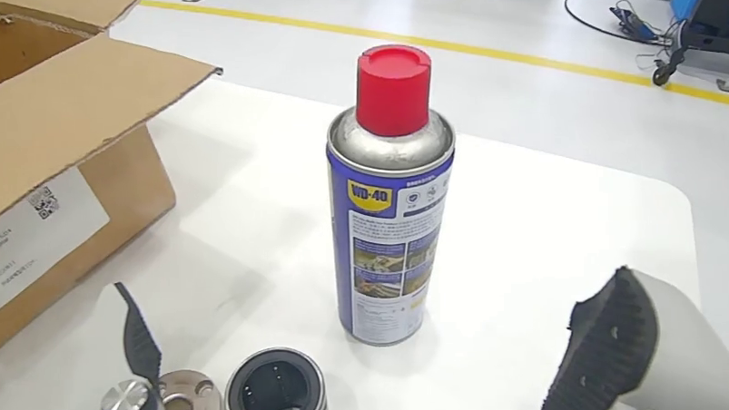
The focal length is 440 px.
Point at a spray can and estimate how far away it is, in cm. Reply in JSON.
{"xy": [390, 150], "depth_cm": 19.6}
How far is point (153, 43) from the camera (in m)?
2.25
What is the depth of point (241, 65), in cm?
203.6
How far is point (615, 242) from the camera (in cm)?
37.4
